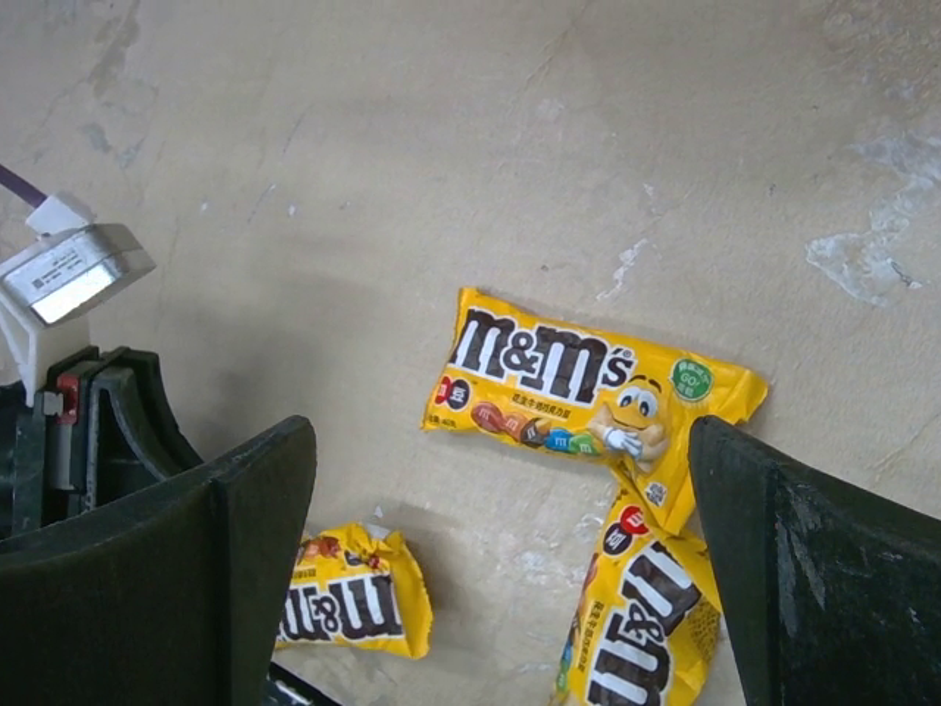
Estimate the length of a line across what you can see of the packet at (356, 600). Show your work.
True size ≈ 5.0 cm
Opposite edges: (353, 646), (362, 524)
Size in pixels = sqrt((362 - 353)^2 + (646 - 524)^2) = 122 px
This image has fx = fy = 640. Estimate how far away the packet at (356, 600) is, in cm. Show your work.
Depth = focal length * true size / size in pixels = 640 * 5.0 / 122 = 26.2 cm
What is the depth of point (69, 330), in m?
0.256
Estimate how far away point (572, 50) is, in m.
0.271
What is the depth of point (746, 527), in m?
0.115
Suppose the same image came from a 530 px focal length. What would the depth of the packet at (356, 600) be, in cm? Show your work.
Depth = focal length * true size / size in pixels = 530 * 5.0 / 122 = 21.7 cm
